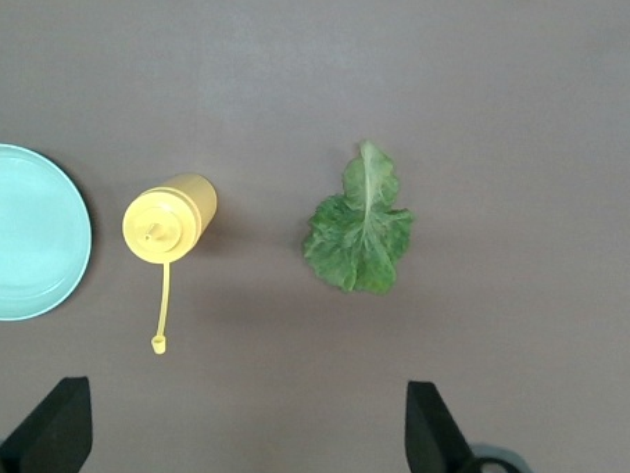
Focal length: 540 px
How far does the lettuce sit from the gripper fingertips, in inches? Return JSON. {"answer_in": 17.2}
